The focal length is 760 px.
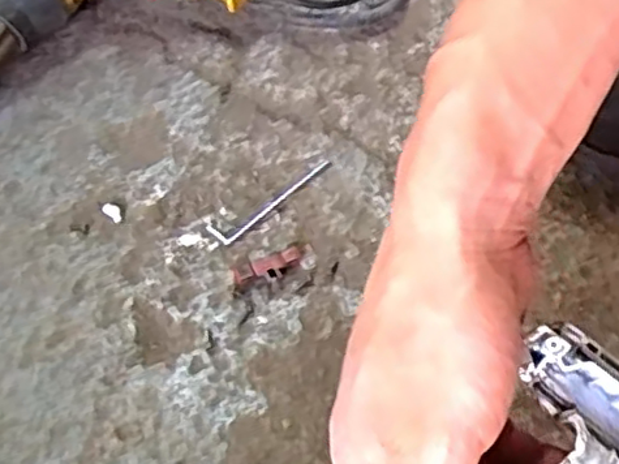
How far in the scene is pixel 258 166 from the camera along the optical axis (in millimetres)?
483

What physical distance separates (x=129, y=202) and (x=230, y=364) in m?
0.129

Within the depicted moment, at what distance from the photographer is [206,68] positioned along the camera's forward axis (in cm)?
53.0

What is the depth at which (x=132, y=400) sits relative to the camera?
1.307 feet

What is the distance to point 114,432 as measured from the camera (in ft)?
1.278

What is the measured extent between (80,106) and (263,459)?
10.94 inches

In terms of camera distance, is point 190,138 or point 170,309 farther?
point 190,138

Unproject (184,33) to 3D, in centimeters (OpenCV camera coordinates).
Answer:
(-9.0, -14.3, 55.2)

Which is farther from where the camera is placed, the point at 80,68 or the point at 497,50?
the point at 80,68

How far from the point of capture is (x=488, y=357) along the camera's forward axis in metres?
0.236

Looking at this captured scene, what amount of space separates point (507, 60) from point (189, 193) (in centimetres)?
26.6

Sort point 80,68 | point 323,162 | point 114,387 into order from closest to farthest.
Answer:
point 114,387 → point 323,162 → point 80,68

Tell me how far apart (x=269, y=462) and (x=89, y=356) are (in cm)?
11.6

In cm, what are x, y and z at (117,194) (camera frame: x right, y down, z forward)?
(-11.8, -2.3, 47.5)

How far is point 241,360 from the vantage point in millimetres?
408

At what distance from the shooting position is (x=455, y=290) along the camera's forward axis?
24.0 centimetres

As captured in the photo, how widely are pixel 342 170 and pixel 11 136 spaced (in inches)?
8.71

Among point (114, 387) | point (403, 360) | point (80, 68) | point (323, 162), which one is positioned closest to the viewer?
point (403, 360)

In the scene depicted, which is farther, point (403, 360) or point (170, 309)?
point (170, 309)

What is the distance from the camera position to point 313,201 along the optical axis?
1.520 feet

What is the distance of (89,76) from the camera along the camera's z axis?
1.760ft

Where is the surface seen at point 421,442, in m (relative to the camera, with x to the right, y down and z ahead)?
(0.035, 0.066, 0.236)

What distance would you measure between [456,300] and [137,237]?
264 millimetres
